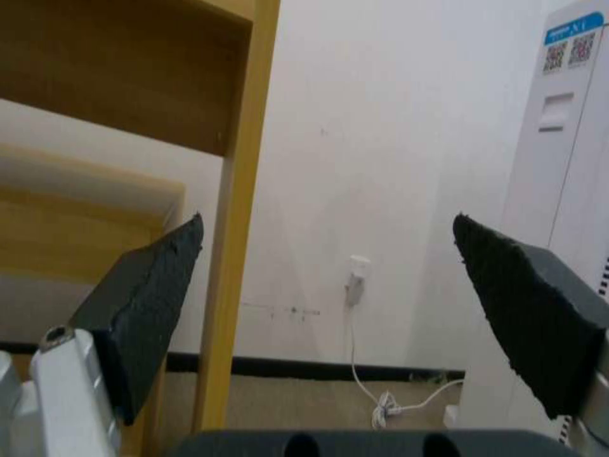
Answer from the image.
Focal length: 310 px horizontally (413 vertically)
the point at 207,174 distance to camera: 90.2 cm
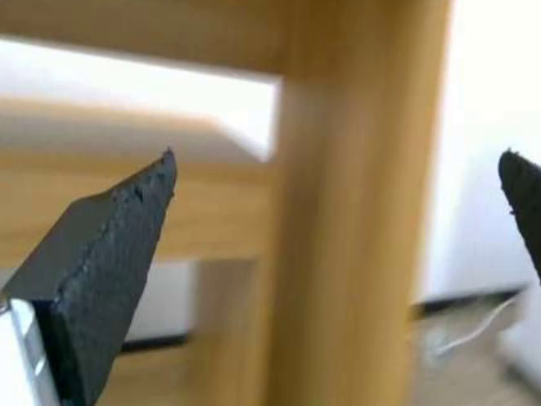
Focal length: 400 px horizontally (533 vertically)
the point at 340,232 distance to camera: 53.5 cm
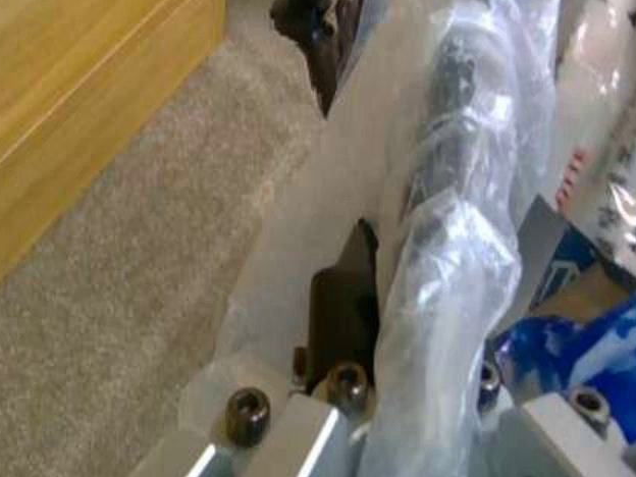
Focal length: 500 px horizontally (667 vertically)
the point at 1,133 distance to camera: 32.8 cm
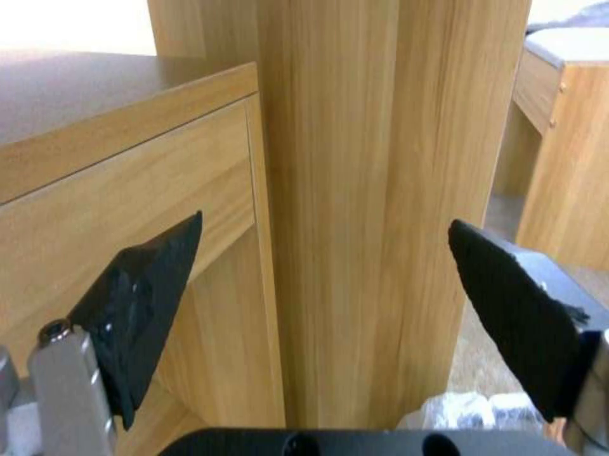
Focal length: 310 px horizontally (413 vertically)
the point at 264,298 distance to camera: 36.6 cm
